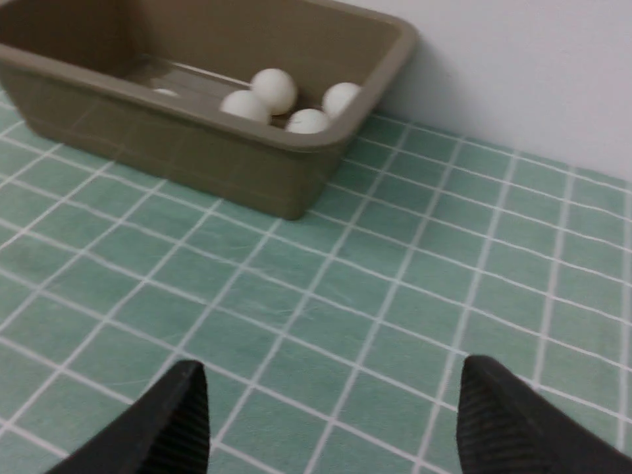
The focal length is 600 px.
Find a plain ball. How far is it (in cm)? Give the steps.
Position in the image: (272, 86)
Endpoints: (261, 71), (291, 107)
Span in the image = √((291 − 261)² + (107 − 71)²) = 47 px
True span ≈ 4.0 cm
Depth = focal length × true span / span in the image = 600 × 4.0 / 47 = 51.1 cm
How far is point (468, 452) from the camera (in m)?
0.112
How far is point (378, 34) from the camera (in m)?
0.510
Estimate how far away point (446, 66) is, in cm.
52.4
